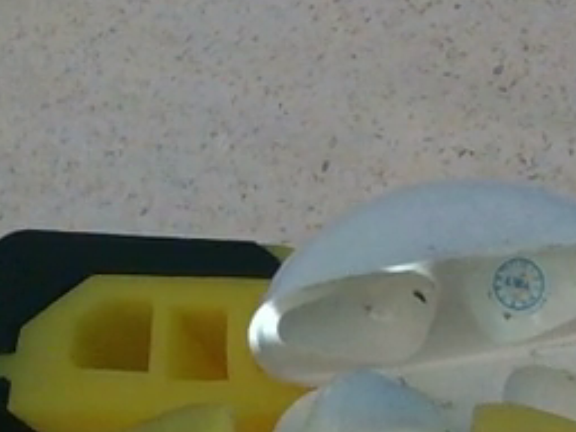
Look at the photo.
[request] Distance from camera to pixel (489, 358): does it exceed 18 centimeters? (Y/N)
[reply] N
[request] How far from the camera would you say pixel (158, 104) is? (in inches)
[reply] 17.5 inches
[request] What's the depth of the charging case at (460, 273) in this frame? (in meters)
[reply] 0.098 meters
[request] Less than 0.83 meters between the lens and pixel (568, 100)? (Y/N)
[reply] Y
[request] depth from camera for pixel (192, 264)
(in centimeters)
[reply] 12.1 centimeters
